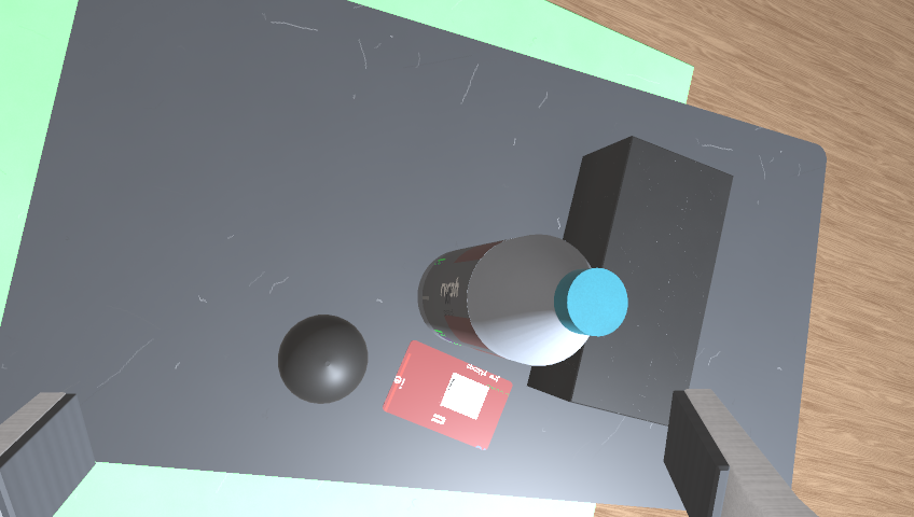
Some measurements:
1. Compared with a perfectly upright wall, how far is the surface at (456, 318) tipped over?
roughly 0°
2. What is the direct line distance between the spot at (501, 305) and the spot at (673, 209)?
roughly 7.4 in
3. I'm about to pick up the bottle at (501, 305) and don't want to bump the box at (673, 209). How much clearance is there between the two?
roughly 1.2 in
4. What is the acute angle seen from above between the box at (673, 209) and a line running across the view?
roughly 75°
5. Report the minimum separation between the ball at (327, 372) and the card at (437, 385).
roughly 1.3 in
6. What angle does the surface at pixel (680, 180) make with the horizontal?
roughly 0°
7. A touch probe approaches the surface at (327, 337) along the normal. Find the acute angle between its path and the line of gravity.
roughly 33°
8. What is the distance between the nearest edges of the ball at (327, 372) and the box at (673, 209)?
roughly 5.1 in
